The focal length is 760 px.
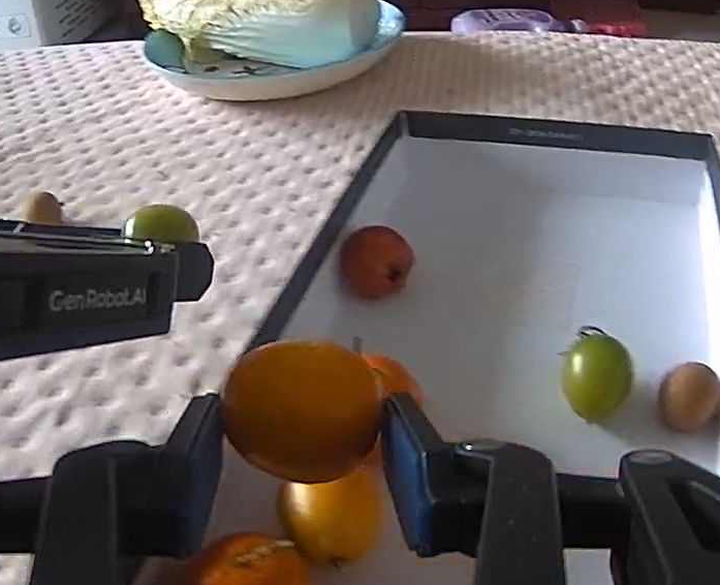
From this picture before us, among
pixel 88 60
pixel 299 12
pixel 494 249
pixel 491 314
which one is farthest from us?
pixel 88 60

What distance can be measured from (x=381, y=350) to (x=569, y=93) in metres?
0.283

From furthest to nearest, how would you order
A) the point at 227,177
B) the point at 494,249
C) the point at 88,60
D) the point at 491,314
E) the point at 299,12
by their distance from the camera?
the point at 88,60
the point at 299,12
the point at 227,177
the point at 494,249
the point at 491,314

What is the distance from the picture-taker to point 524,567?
70 millimetres

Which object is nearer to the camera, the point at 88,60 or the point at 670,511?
the point at 670,511

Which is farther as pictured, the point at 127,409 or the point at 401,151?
the point at 401,151

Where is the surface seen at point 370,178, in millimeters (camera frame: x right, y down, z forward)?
(5, -55, 369)

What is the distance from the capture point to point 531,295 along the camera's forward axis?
0.334 metres

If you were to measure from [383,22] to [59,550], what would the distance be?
536 mm

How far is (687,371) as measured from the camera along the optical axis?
257 millimetres

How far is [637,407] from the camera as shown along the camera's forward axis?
0.275 m

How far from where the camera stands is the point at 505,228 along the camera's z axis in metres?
0.372

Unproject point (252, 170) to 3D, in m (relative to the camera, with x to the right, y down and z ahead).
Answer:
(-0.064, -0.073, 0.450)

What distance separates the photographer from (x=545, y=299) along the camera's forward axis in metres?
0.330

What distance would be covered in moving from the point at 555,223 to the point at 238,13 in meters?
0.291

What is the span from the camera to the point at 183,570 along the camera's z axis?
209 millimetres

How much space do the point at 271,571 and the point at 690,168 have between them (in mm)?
292

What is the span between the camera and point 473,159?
401 millimetres

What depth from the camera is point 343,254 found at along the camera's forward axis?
1.092 ft

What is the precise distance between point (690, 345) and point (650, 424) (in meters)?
0.051

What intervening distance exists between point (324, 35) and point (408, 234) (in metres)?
0.208

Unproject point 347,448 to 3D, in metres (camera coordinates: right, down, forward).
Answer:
(-0.002, 0.026, 0.128)

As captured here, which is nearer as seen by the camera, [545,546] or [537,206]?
[545,546]
